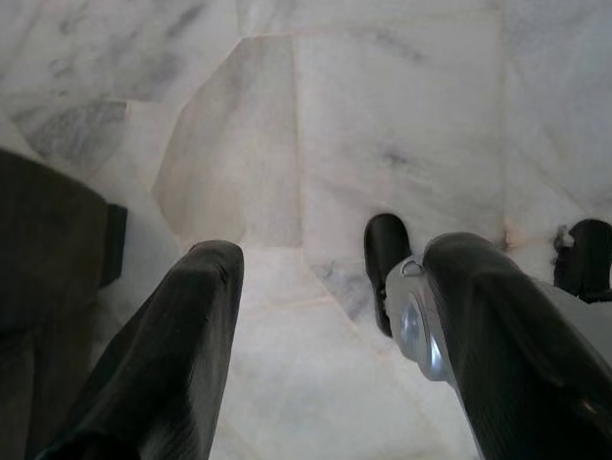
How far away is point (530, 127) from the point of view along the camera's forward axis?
59.8cm

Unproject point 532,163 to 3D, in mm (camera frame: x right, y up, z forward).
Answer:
(346, 102, 600)

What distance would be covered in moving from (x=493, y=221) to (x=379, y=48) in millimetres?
321

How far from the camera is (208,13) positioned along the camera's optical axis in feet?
2.126

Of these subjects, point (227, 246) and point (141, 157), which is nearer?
point (227, 246)

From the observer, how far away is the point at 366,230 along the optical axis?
0.627 meters

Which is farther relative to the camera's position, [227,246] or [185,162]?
[185,162]

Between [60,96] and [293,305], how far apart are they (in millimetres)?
550

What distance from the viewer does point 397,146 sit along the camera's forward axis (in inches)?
24.44

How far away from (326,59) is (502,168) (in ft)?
1.059

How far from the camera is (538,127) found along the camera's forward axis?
0.597 metres

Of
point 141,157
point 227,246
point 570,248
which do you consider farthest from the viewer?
point 141,157

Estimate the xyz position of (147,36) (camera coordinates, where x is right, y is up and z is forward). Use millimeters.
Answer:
(-267, 324, 666)

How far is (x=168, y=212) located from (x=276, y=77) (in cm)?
28.8

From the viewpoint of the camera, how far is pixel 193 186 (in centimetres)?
66.6

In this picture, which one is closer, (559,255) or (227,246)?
(227,246)

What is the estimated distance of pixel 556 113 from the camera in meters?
0.593

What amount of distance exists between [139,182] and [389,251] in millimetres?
435

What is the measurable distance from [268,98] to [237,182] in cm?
14.6

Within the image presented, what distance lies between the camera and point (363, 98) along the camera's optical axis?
623mm

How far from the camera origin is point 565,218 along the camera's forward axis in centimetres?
59.9

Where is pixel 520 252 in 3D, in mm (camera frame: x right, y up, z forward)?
(331, -35, 609)

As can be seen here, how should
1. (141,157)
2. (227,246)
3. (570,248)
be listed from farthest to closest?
(141,157) > (570,248) > (227,246)
